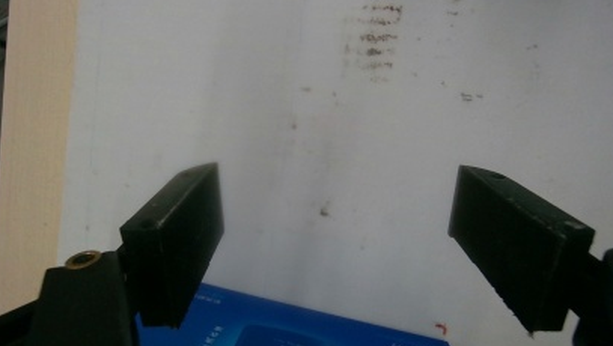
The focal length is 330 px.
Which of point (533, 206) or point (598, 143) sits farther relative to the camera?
point (598, 143)

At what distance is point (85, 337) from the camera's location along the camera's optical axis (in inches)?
1.83

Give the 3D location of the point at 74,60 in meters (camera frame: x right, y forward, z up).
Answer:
(-0.211, 0.292, 0.102)

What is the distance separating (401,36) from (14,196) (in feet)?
1.34

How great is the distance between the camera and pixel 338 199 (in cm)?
26.9

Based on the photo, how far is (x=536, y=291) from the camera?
0.07 metres

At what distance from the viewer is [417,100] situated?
0.26 metres

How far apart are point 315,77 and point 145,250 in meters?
0.22

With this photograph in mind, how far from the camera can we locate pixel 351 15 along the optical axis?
25.8cm

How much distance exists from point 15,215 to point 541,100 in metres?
0.50

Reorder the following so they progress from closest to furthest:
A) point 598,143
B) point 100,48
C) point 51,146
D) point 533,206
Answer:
1. point 533,206
2. point 598,143
3. point 100,48
4. point 51,146

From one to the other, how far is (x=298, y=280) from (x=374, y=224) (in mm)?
80

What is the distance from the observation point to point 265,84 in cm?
27.0

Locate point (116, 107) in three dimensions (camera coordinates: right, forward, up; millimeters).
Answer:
(-170, 289, 59)

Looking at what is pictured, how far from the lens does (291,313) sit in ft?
0.87

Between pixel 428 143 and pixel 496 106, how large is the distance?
57 mm

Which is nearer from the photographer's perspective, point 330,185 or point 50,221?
point 330,185

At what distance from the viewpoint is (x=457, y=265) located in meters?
0.26

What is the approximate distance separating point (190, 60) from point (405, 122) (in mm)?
187

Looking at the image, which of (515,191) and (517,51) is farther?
(517,51)

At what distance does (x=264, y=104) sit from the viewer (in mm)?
271

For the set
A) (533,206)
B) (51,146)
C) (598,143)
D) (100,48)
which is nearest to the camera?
(533,206)

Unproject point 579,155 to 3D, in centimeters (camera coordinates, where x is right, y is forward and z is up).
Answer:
(20.5, 24.5, 1.3)
